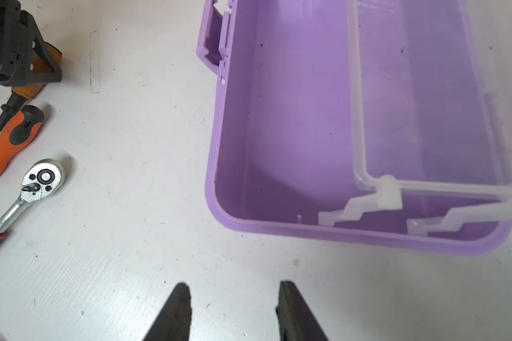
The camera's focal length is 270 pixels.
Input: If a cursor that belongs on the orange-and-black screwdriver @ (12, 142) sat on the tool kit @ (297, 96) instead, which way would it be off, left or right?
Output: right
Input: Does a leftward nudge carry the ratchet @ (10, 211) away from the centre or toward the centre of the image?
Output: away from the centre
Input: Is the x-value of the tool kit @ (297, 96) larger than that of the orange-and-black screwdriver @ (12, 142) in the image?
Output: yes
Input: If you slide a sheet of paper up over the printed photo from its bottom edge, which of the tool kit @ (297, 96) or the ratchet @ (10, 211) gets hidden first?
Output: the ratchet
